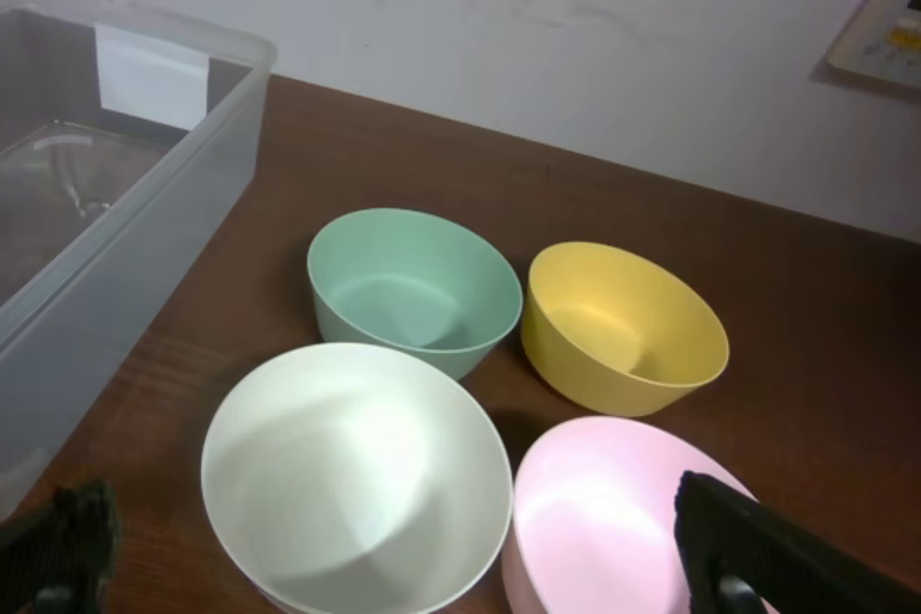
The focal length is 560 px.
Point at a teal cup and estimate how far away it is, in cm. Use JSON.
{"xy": [417, 289], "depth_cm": 36.4}
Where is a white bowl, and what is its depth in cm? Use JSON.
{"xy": [357, 468], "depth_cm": 26.0}
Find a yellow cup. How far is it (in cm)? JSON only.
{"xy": [625, 343], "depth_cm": 37.1}
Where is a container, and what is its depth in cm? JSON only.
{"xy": [53, 118], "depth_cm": 41.7}
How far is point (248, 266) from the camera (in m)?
0.354
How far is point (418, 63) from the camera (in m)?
0.558
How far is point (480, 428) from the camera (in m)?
0.240
